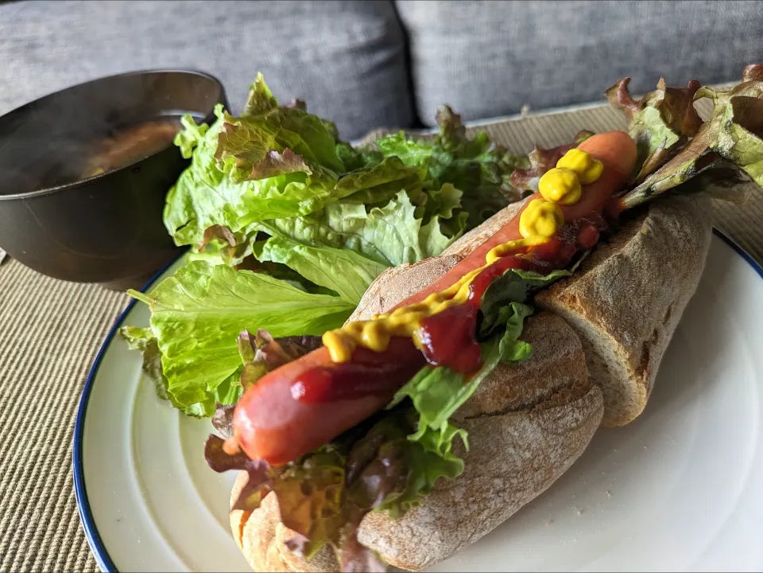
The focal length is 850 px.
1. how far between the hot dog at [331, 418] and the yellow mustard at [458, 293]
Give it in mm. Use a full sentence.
The vector from the hot dog at [331, 418] to the yellow mustard at [458, 293] has a length of 55 mm.
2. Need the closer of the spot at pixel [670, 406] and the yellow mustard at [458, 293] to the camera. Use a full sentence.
The spot at pixel [670, 406] and the yellow mustard at [458, 293] differ in depth, and the closer of them is the yellow mustard at [458, 293].
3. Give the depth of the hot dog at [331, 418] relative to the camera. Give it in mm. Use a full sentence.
The camera is separated from the hot dog at [331, 418] by 236 mm.
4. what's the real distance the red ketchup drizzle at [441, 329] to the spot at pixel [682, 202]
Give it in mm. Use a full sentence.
The distance of the red ketchup drizzle at [441, 329] from the spot at pixel [682, 202] is about 128 mm.
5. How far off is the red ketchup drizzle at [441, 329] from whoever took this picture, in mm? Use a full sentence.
From where the picture was taken, the red ketchup drizzle at [441, 329] is about 245 mm away.
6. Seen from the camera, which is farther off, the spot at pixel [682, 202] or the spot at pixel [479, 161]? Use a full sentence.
When the spot at pixel [682, 202] and the spot at pixel [479, 161] are compared by camera distance, the farther is the spot at pixel [479, 161].
